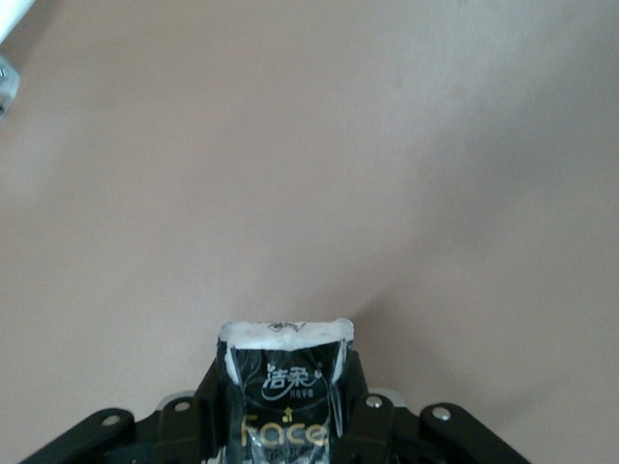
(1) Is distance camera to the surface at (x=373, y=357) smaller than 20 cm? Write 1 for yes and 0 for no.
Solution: 0
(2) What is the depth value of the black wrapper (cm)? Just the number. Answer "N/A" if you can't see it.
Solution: 13.5
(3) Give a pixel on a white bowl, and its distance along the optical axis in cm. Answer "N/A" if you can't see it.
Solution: N/A
